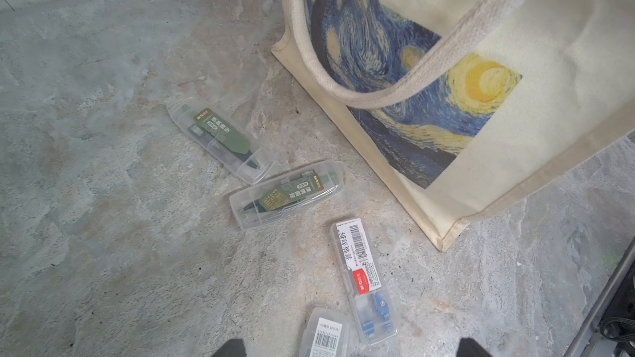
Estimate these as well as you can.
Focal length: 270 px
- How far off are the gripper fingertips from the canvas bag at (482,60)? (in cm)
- 16.3 cm
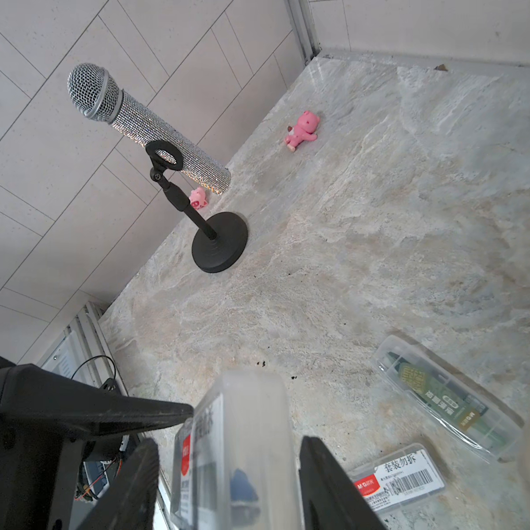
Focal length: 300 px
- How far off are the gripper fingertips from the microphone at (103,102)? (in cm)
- 35.2 cm
